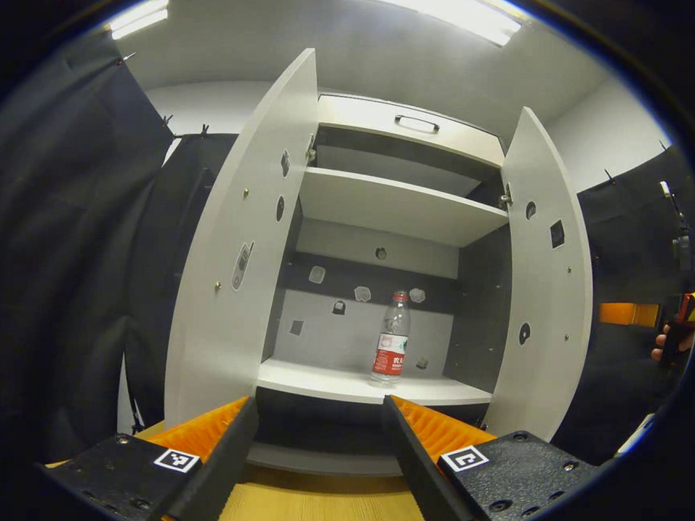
### Point <399, 211> or point <201, 278>, farther from camera?
(A) point <399, 211>
(B) point <201, 278>
A

### Checking: how far is point <157, 255> from my camera right now?
(A) 19.9 cm
(B) 39.0 cm
(C) 10.1 cm
(D) 76.5 cm
D

### Quick one: depth of point <398, 294>?
(A) 51.6 cm
(B) 26.5 cm
A

### What's the range from the camera to point <352, 346>?
(A) 31.1 cm
(B) 134.3 cm
(C) 64.6 cm
(D) 15.0 cm
C

### what is distance of point <202, 99> to the camera
(A) 216.3 cm
(B) 112.3 cm
(C) 58.3 cm
B

### Point <323, 145> — depth?
(A) 93.0 cm
(B) 143.7 cm
(C) 60.2 cm
(D) 222.2 cm
C

### how far point <202, 99> from point <157, 255>
(A) 346.6 cm
(B) 122.9 cm
(C) 206.4 cm
(D) 582.1 cm
B

